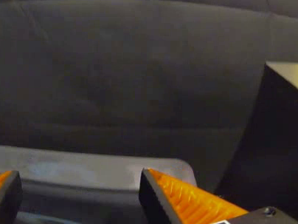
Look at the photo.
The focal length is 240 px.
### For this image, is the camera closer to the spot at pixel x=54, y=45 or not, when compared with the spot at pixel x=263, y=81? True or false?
False

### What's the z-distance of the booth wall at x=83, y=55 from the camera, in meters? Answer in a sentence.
I'd estimate 0.546 metres.

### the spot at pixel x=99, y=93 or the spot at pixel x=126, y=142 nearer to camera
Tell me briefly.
The spot at pixel x=99, y=93, it seems.

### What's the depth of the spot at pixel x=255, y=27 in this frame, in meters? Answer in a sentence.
The spot at pixel x=255, y=27 sits about 0.548 metres away.

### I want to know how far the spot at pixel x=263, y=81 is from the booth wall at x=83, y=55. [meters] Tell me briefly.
About 0.427 metres apart.

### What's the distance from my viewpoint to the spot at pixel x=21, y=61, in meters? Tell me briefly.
Roughly 0.535 metres from the viewpoint.

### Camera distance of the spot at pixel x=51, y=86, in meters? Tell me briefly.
Around 0.583 metres.

